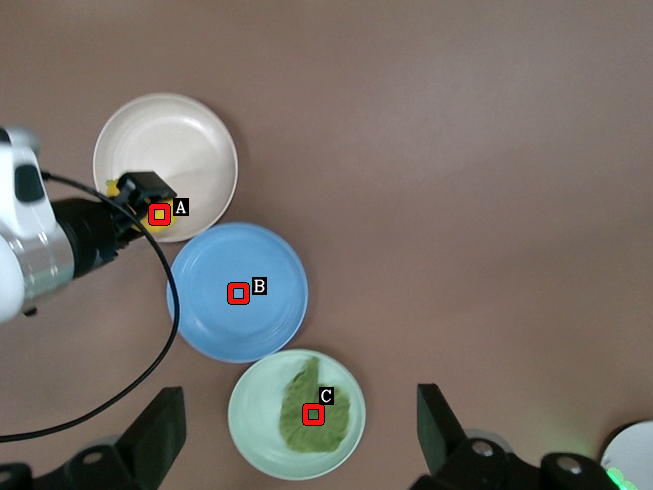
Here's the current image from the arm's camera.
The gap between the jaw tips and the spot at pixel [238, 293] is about 0.425 m.
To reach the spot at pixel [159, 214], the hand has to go left.
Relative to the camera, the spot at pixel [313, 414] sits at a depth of 0.567 m.
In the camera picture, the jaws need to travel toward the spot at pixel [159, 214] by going up.
